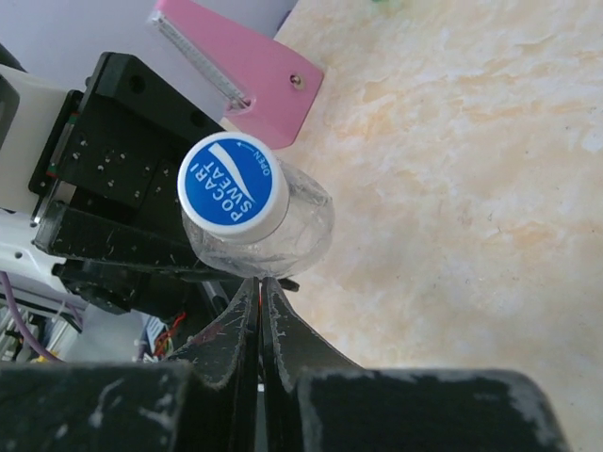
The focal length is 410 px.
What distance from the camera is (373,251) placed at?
338 mm

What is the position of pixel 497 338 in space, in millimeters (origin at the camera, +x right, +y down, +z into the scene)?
(114, 66, 245)

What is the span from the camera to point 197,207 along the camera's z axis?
11.0 cm

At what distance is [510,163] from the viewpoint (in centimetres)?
28.7

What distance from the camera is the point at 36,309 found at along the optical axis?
712 mm

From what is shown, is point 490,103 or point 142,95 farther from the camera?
point 490,103

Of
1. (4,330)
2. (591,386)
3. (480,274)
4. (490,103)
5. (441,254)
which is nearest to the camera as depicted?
(591,386)

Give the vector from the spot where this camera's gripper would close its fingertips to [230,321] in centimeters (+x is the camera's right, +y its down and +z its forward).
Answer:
(-0.3, 0.2, -5.0)

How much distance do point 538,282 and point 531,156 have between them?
87mm

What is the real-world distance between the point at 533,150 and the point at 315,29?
0.403m

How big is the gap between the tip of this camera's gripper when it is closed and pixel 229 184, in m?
0.050

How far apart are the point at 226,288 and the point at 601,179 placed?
14.14 inches

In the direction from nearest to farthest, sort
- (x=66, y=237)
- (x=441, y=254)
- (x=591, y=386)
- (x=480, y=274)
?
(x=66, y=237)
(x=591, y=386)
(x=480, y=274)
(x=441, y=254)

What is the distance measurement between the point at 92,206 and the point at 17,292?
0.660 metres

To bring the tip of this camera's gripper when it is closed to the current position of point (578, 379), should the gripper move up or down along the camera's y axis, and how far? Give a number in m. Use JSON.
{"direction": "down", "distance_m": 0.055}

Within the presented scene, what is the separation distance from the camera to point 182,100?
18.6 cm

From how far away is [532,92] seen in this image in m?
0.297

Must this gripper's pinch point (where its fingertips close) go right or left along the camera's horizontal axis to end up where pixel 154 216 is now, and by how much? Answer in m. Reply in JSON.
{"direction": "left", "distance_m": 0.063}

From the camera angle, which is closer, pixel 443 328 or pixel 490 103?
pixel 443 328

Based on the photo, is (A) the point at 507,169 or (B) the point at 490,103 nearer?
(A) the point at 507,169

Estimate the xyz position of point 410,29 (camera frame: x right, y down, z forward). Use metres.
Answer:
(0.111, -0.202, 0.427)

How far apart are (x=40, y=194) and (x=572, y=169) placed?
0.291 m

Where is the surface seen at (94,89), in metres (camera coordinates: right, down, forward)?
(-0.089, -0.059, 0.169)

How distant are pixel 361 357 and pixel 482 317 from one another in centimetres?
9.1

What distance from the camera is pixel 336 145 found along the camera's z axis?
0.432 metres

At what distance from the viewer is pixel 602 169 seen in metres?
0.245

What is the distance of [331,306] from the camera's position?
34.5 centimetres
